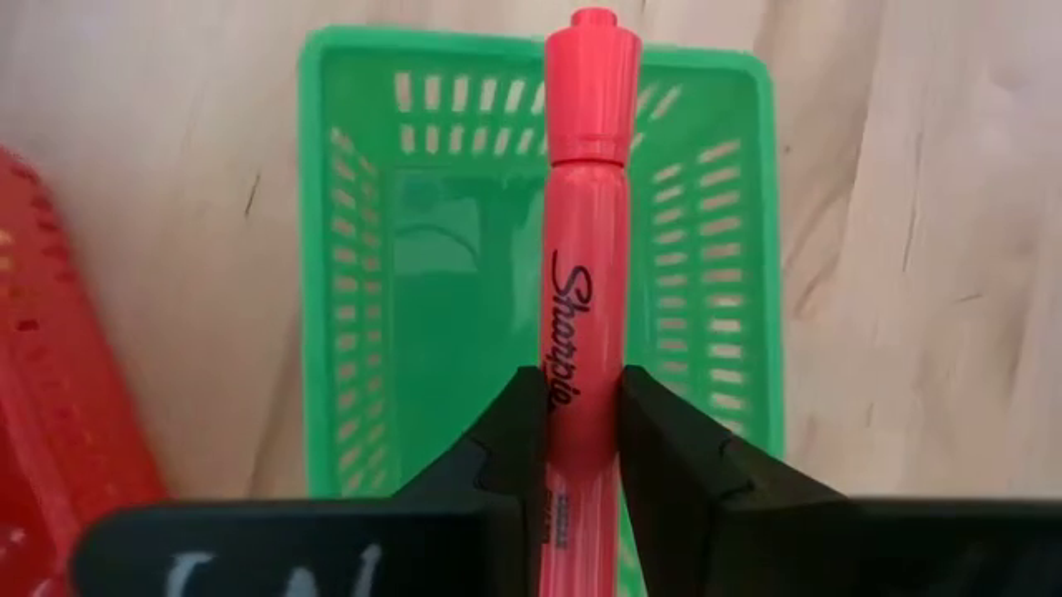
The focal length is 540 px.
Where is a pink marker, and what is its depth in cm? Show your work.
Pixel: (594, 50)
Endpoints: (541, 302), (624, 303)
Size in the image = √((624 - 541)² + (303 - 302)²) = 83 px
True size ≈ 1.6 cm
Distance = focal length · true size / size in the image = 540 · 1.6 / 83 = 10.4 cm
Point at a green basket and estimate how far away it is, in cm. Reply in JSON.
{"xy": [422, 135], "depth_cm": 15.6}
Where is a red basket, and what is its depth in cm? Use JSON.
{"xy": [78, 471], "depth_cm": 11.4}
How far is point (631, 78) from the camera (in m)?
0.10
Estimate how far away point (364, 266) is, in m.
0.15
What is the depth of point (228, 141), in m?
0.16
